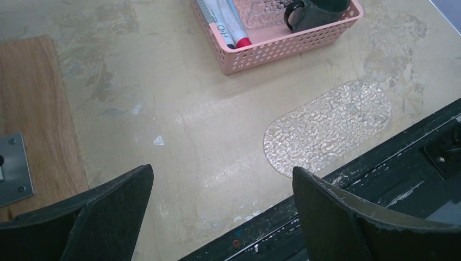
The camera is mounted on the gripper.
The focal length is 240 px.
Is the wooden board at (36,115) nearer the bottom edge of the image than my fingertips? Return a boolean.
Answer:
False.
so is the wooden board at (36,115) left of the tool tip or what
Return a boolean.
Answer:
True
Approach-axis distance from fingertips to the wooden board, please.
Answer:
Roughly 0.180 m ahead of the tips.
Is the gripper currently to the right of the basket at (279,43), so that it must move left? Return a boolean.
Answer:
False
